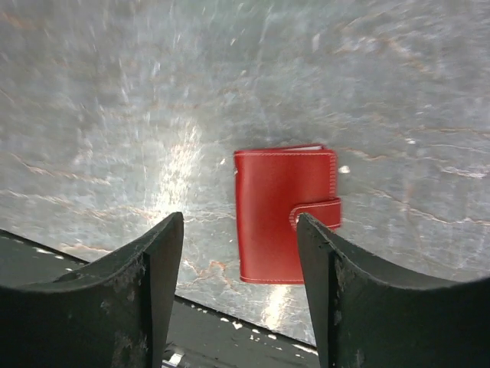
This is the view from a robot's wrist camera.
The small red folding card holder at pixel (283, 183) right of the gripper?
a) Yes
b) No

a

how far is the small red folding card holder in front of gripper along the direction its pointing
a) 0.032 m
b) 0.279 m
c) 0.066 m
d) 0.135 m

c

